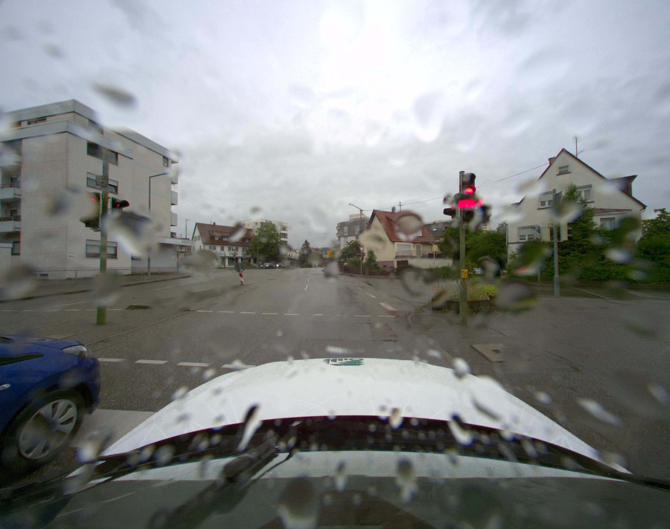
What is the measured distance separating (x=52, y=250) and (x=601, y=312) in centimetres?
3332

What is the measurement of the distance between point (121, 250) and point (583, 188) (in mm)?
41516

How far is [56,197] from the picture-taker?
2050 centimetres

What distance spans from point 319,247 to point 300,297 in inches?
2042

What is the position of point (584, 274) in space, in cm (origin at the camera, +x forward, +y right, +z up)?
(1810, 1767, -81)

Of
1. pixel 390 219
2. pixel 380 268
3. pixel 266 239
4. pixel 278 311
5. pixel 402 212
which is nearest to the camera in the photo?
pixel 278 311

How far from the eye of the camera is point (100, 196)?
582 cm

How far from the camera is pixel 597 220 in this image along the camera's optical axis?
63.8ft

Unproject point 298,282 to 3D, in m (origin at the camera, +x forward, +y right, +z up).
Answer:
(19.04, -3.10, -1.46)

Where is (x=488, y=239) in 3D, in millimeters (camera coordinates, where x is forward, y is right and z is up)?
(28725, 17112, 2672)

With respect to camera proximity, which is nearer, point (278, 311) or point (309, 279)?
point (278, 311)

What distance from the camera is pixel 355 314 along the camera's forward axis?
750 cm

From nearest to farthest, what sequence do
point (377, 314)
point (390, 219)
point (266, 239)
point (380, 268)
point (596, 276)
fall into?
point (377, 314), point (596, 276), point (380, 268), point (390, 219), point (266, 239)

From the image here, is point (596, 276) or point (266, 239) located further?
point (266, 239)

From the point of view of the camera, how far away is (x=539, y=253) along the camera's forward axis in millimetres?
19768

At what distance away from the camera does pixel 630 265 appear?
16.9 meters

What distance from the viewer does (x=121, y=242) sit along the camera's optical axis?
24.3 metres

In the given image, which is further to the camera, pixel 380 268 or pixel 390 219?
pixel 390 219

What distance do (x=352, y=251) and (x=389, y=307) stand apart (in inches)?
1336

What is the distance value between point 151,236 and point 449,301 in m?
31.7

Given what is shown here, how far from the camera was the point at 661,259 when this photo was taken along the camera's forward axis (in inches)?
623

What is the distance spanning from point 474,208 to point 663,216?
1350 inches

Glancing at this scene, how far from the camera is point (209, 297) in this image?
9.64 metres
